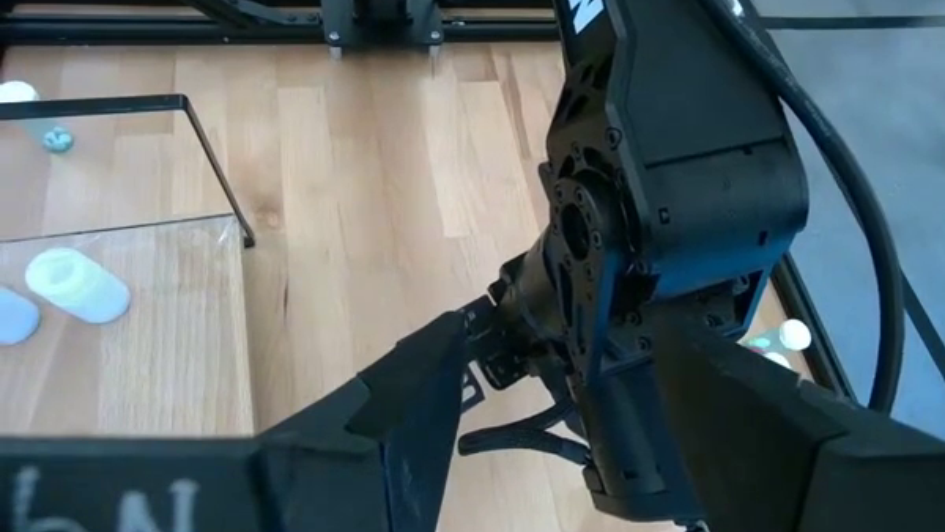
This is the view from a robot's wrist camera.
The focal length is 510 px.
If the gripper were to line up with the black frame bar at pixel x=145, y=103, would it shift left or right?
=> Left.
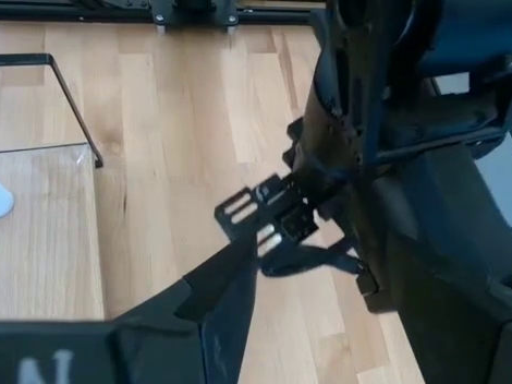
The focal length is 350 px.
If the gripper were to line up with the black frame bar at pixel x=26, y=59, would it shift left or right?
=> Left.
